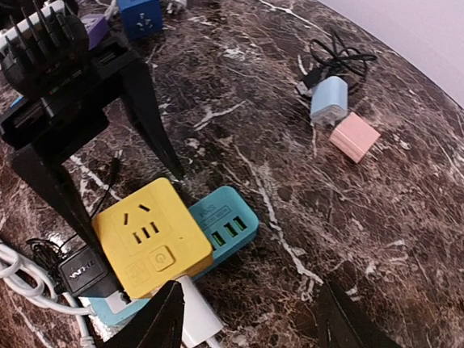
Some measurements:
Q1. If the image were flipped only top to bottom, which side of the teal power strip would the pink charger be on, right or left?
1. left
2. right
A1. 2.

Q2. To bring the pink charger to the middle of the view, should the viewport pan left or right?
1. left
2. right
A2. 2.

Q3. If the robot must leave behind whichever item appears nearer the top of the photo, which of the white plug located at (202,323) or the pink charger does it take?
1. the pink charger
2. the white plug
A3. 2.

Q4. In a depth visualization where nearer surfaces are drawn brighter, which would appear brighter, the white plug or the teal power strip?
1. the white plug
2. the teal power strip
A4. 1.

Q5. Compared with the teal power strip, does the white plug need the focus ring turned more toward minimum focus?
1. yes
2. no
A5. 1.

